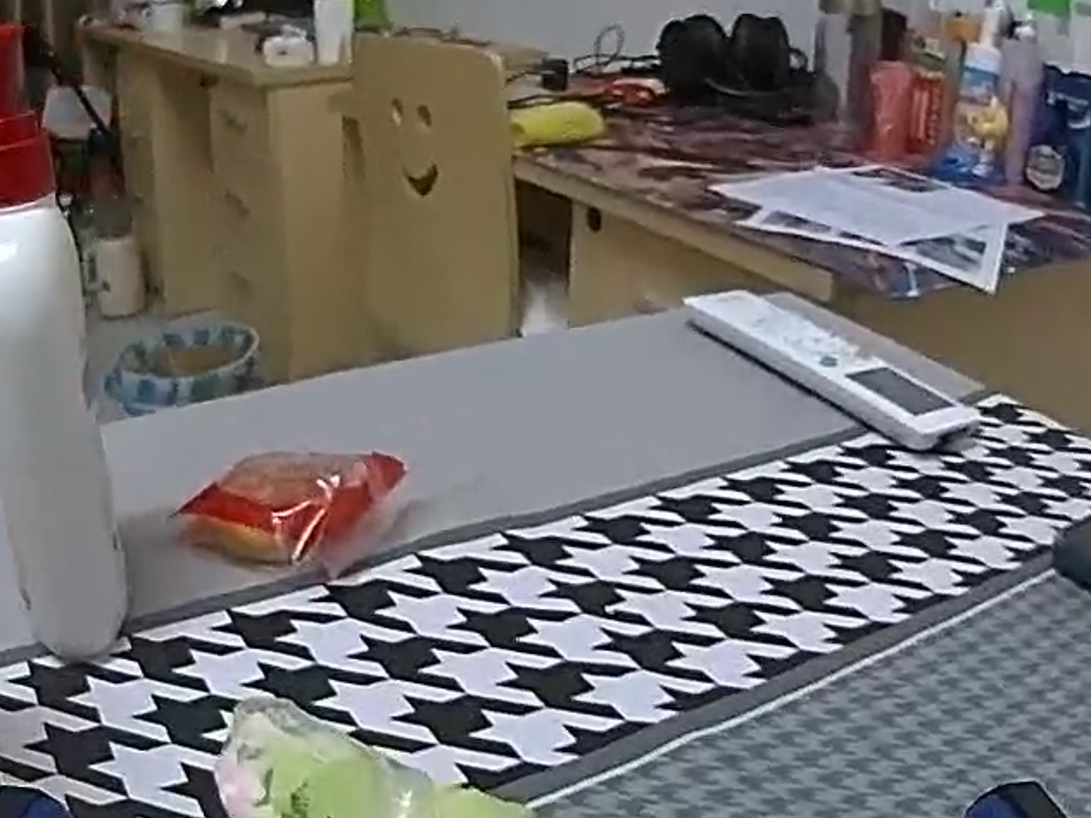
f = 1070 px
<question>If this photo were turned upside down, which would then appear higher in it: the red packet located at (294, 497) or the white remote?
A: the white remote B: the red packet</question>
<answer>B</answer>
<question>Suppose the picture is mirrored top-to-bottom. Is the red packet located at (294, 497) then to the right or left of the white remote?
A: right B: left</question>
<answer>B</answer>
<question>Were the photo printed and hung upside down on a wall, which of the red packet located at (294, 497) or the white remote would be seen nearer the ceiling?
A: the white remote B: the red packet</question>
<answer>B</answer>
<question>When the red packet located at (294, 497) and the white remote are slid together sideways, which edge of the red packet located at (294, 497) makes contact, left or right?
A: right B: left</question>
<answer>A</answer>
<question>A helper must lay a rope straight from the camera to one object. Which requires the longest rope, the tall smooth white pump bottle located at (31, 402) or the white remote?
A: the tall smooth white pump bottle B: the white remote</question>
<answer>B</answer>
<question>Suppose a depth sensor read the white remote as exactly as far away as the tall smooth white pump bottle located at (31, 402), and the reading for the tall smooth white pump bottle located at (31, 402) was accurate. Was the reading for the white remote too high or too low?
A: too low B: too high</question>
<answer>A</answer>
